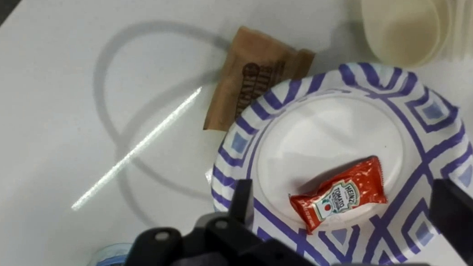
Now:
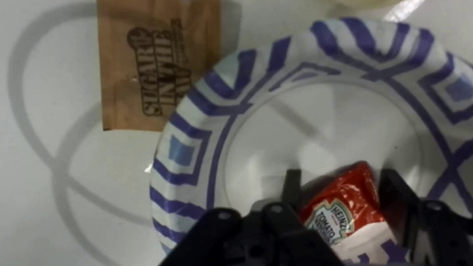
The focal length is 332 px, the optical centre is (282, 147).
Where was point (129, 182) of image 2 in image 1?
[208, 165]
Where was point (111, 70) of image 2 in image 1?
[224, 88]
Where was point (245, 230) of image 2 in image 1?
on the gripper
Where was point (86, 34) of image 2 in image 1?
[205, 60]
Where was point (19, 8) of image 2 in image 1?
[164, 38]
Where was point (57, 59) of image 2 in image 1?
[180, 74]
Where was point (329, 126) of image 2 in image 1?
[358, 138]
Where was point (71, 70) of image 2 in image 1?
[188, 82]
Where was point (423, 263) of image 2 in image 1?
on the gripper
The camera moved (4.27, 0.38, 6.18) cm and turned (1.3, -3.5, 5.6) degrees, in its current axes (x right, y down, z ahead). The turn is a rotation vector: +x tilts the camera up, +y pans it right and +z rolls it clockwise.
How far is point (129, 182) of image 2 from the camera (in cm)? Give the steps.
Same point in image 1: (208, 165)
Lens distortion: small
With the camera's turn undone = (208, 165) rotated by (-1.3, 3.5, -5.6) degrees = (231, 178)
Parallax in x = 231 - 129 = 102 px
Pixels from centre = 231 - 282 = -51 px
Depth = (focal length * move right - pixels from centre * move ahead) / parallax = (332 * 4.27 - (-51) * 6.18) / 102 = (1417.64 - (-315.18)) / 102 = 1732.82 / 102 = 17.0 cm
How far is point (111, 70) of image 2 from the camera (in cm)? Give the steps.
Same point in image 1: (224, 88)
Lens distortion: small
With the camera's turn undone = (224, 88) rotated by (-1.3, 3.5, -5.6) degrees = (240, 101)
Parallax in x = 240 - 111 = 129 px
Pixels from centre = 240 - 282 = -42 px
Depth = (focal length * move right - pixels from centre * move ahead) / parallax = (332 * 4.27 - (-42) * 6.18) / 129 = (1417.64 - (-259.56)) / 129 = 1677.2 / 129 = 13.0 cm
